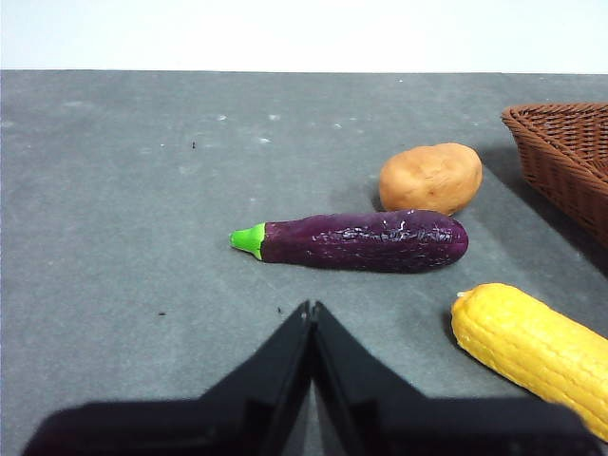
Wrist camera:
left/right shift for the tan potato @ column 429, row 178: right 9.3 cm
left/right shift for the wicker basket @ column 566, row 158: right 20.3 cm
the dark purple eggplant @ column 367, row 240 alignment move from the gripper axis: right 3.8 cm and down 3.9 cm
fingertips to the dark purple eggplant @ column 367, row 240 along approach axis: 15.8 cm
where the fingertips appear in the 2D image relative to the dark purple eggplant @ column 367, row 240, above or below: below
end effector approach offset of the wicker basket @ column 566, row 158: 22.8 cm
